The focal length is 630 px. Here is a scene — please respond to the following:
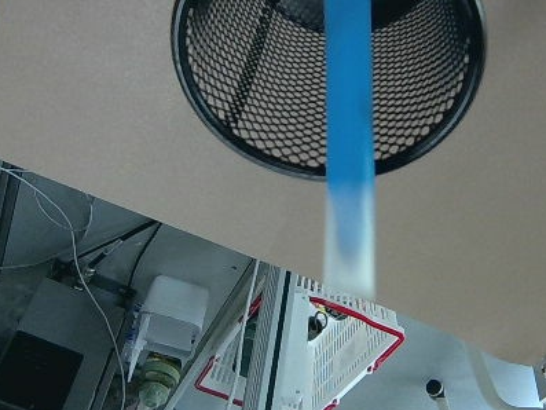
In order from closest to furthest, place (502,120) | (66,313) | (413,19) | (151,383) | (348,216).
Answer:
(348,216), (413,19), (502,120), (66,313), (151,383)

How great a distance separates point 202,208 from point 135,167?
46 millimetres

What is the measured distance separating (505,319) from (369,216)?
0.825 ft

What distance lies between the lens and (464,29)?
0.188 metres

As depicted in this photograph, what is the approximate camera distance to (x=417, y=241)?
36.8 cm

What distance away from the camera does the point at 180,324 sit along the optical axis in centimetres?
165.7

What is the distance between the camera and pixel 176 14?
18.3cm

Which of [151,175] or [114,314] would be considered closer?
[151,175]

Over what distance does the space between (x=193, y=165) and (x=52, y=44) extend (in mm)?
95

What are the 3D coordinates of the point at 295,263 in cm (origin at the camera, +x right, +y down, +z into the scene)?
(1.4, 3.6, 40.0)

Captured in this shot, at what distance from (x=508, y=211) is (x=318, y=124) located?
0.156 metres

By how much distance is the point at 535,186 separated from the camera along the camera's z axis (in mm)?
328

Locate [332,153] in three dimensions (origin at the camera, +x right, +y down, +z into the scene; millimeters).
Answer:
(19, -16, 199)

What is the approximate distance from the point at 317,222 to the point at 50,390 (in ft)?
4.008

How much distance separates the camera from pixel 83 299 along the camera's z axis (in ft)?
5.327

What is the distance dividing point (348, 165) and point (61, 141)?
0.212m

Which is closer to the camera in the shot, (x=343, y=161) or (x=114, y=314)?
(x=343, y=161)

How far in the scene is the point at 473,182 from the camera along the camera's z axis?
332mm

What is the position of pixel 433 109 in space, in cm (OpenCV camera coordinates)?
(5.4, -3.2, 20.9)

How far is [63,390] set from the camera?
4.688 ft

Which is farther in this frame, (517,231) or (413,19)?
(517,231)

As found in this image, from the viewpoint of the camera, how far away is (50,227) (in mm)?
1607

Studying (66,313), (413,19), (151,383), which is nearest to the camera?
(413,19)
